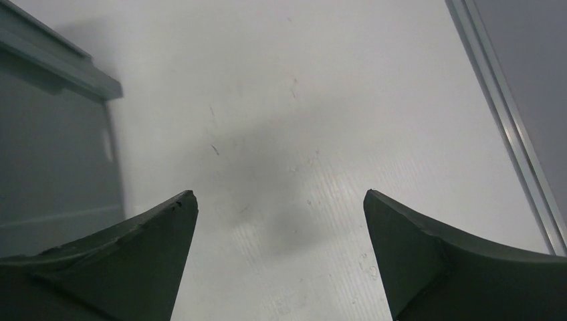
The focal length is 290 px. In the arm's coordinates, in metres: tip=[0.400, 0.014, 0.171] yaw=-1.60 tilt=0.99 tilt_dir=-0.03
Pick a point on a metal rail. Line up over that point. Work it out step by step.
Metal rail: pixel (509, 120)
Where the gripper would land: (282, 196)
Gap right in the picture ≈ 0.247 m
Gap up in the picture ≈ 0.080 m
Picture right, in the arm's axes = (cos(yaw), sin(yaw)) = (cos(-1.60), sin(-1.60)) = (-0.029, -1.000)
Picture up, in the arm's axes = (-sin(yaw), cos(yaw)) = (1.000, -0.029)
Move = gap right · picture right + gap up · picture up = 0.247 · (-0.029, -1.000) + 0.080 · (1.000, -0.029) = (0.073, -0.249) m
New position = tip + move = (0.400, 0.014) + (0.073, -0.249) = (0.473, -0.235) m
Length of the move = √(0.073² + (-0.249)²) = 0.259 m
Lined up already (within 0.02 m)? 0.259 ≥ 0.02, so no
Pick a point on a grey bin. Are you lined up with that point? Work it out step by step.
Grey bin: pixel (53, 168)
Where the gripper would land: (282, 196)
Gap right in the picture ≈ -0.164 m
Gap up in the picture ≈ 0.021 m
Picture right, in the arm's axes = (cos(yaw), sin(yaw)) = (cos(-1.60), sin(-1.60)) = (-0.029, -1.000)
Picture up, in the arm's axes = (-sin(yaw), cos(yaw)) = (1.000, -0.029)
Move = gap right · picture right + gap up · picture up = -0.164 · (-0.029, -1.000) + 0.021 · (1.000, -0.029) = (0.026, 0.163) m
New position = tip + move = (0.400, 0.014) + (0.026, 0.163) = (0.426, 0.177) m
Length of the move = √(0.026² + 0.163²) = 0.165 m
Lined up (within 0.02 m)? 0.165 ≥ 0.02, so no
